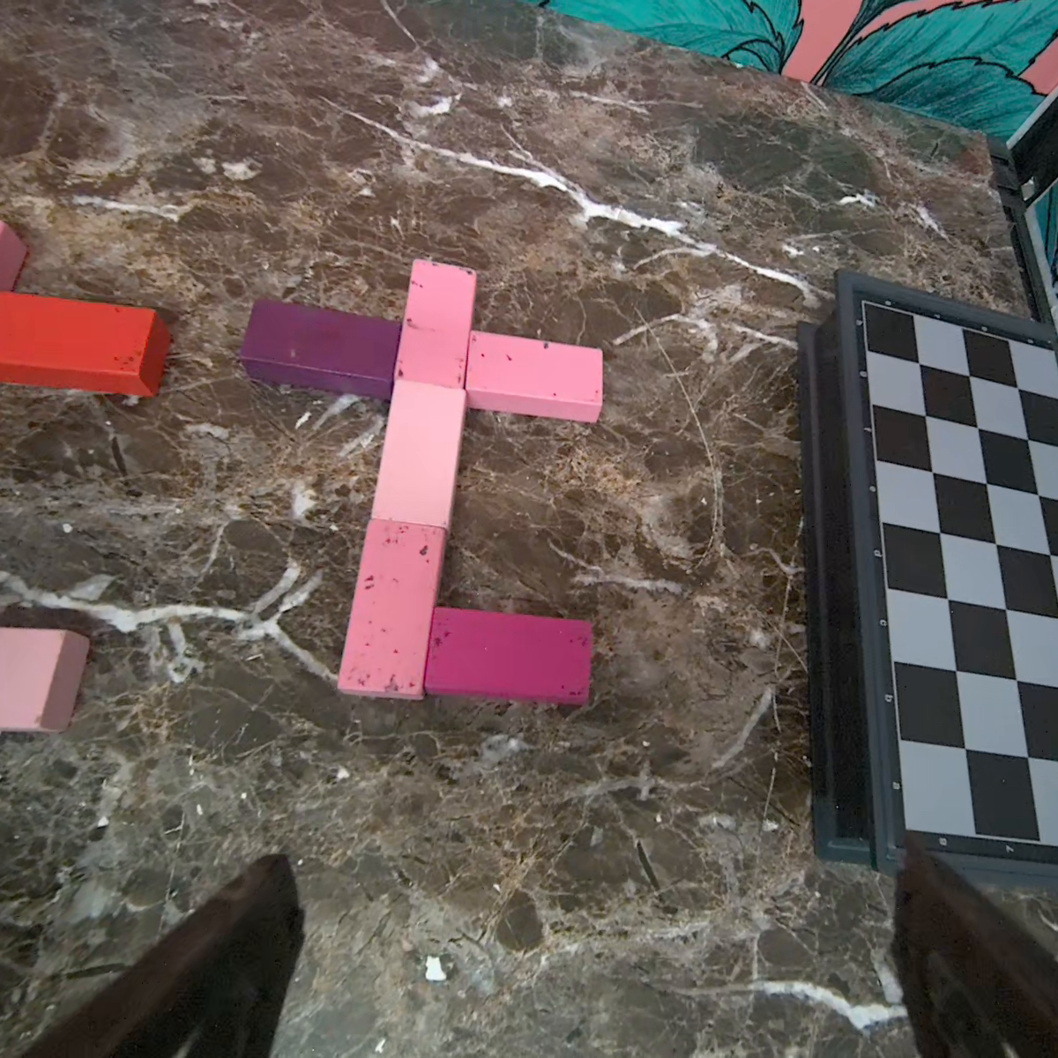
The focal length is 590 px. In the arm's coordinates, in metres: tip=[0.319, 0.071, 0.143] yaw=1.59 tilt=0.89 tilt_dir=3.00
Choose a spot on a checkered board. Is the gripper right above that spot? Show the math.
Checkered board: pixel (990, 568)
Where the gripper would land: (525, 848)
Offset right in the image: about 0.190 m
Offset up in the image: about 0.102 m
Image right, in the arm's axes = (cos(yaw), sin(yaw)) = (cos(1.59), sin(1.59)) = (-0.019, 1.000)
Image up, in the arm's axes = (-sin(yaw), cos(yaw)) = (-1.000, -0.019)
Move = offset right * image right + offset up * image up = 0.190 * (-0.019, 1.000) + 0.102 * (-1.000, -0.019) = (-0.106, 0.188) m
New position = tip + move = (0.319, 0.071) + (-0.106, 0.188) = (0.213, 0.259) m
Distance to move = sqrt((-0.106)^2 + 0.188^2) = 0.216 m
Lined up (within 0.02 m)? 0.216 >= 0.02, so no
